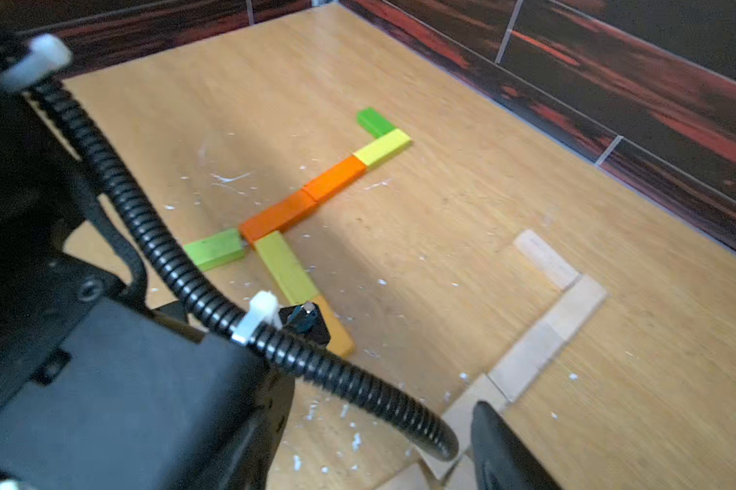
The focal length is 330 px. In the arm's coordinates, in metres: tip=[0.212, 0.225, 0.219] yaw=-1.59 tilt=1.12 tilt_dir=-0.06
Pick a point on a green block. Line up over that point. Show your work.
Green block: at (210, 253)
Spot straight below the gripper: (364, 421)
Error right in the picture ≈ -0.147 m
Error up in the picture ≈ 0.180 m
Picture right, in the arm's axes = (cos(yaw), sin(yaw)) = (cos(-1.59), sin(-1.59)) = (-0.019, -1.000)
Picture up, in the arm's axes = (-sin(yaw), cos(yaw)) = (1.000, -0.019)
Move = error right · picture right + error up · picture up = -0.147 · (-0.019, -1.000) + 0.180 · (1.000, -0.019) = (0.183, 0.144) m
Goal = tip + move = (0.212, 0.225) + (0.183, 0.144) = (0.395, 0.369) m
Length of the move = √(0.183² + 0.144²) = 0.233 m
Lined up before moving (within 0.02 m)? 0.233 ≥ 0.02, so no
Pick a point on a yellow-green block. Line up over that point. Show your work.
Yellow-green block: at (394, 141)
Spot straight below the gripper: (364, 421)
Error right in the picture ≈ 0.062 m
Error up in the picture ≈ 0.374 m
Picture right, in the arm's axes = (cos(yaw), sin(yaw)) = (cos(-1.59), sin(-1.59)) = (-0.019, -1.000)
Picture up, in the arm's axes = (-sin(yaw), cos(yaw)) = (1.000, -0.019)
Move = error right · picture right + error up · picture up = 0.062 · (-0.019, -1.000) + 0.374 · (1.000, -0.019) = (0.373, -0.069) m
Goal = tip + move = (0.212, 0.225) + (0.373, -0.069) = (0.585, 0.156) m
Length of the move = √(0.373² + (-0.069)²) = 0.379 m
Lined up before moving (within 0.02 m)? 0.379 ≥ 0.02, so no
